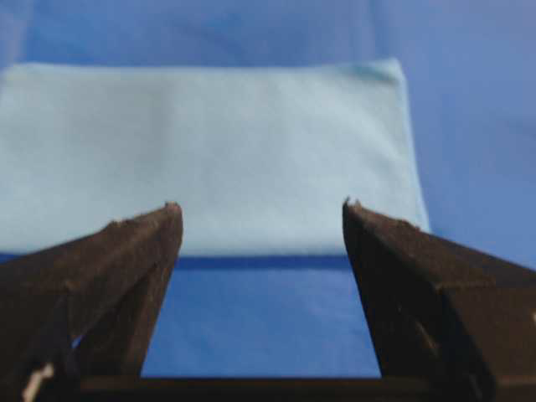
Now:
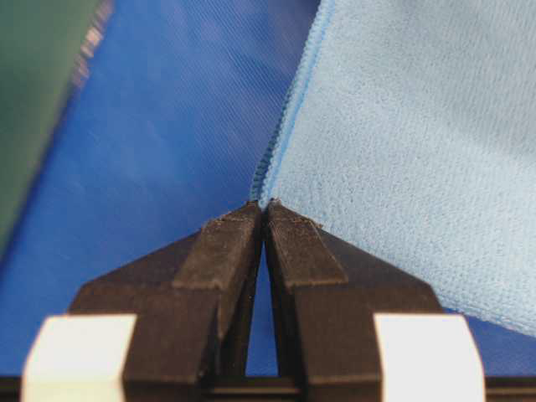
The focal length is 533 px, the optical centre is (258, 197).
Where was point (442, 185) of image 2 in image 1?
out of view
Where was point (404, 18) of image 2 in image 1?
out of view
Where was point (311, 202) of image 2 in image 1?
out of view
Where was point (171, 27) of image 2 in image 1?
out of view
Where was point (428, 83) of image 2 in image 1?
out of view
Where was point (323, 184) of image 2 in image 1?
out of view
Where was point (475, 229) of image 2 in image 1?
[16, 207]
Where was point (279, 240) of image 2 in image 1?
on the gripper
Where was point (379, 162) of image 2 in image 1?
out of view
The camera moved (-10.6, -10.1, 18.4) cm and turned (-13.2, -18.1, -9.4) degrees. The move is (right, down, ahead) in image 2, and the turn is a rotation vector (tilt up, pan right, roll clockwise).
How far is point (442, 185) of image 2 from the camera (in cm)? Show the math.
Match in image 1: out of view, so can't triangulate
Depth ≈ 17.8 cm
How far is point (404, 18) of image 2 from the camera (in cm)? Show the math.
Match in image 1: out of view, so can't triangulate
Depth ≈ 18.5 cm
